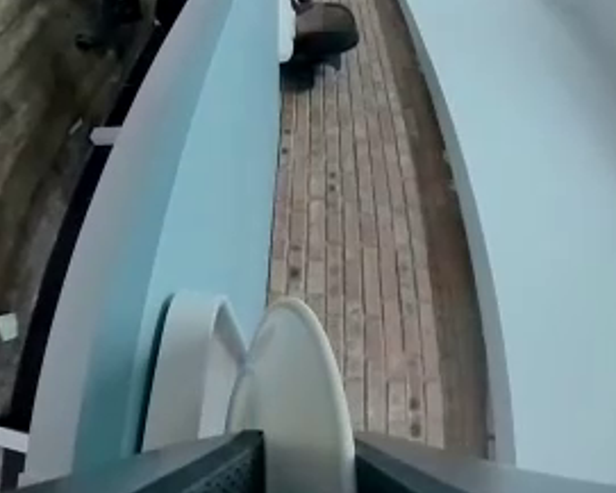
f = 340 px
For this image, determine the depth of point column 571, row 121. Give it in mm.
1410
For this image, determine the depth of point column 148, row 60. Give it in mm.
1522
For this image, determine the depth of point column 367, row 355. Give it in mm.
972
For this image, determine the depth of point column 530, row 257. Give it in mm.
1025
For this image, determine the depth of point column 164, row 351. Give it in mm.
160
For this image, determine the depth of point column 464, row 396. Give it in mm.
934
